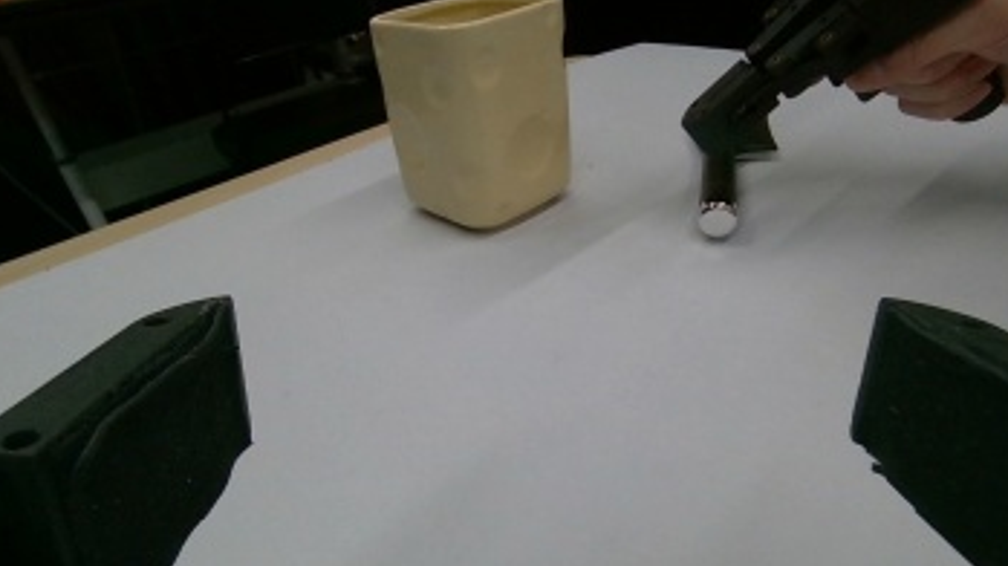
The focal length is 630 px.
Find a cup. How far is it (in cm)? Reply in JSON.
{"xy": [469, 50], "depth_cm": 29.5}
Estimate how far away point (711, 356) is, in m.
0.248
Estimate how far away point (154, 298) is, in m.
0.334
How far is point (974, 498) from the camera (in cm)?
7.3
